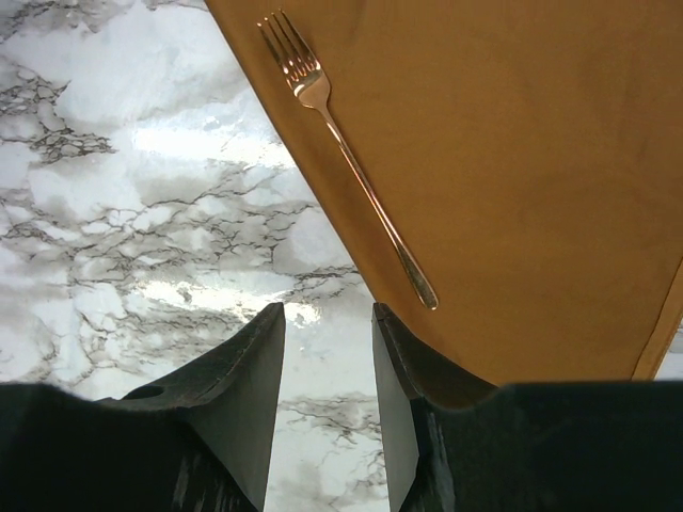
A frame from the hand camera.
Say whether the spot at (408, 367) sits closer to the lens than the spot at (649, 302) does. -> yes
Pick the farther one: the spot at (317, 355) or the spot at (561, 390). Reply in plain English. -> The spot at (317, 355) is more distant.
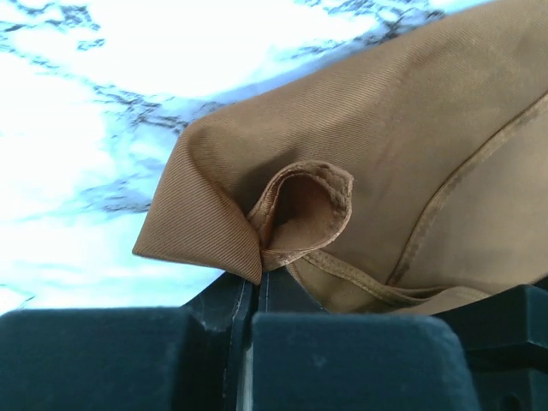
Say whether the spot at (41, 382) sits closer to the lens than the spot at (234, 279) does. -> yes
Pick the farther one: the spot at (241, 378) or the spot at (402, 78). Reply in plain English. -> The spot at (402, 78) is more distant.
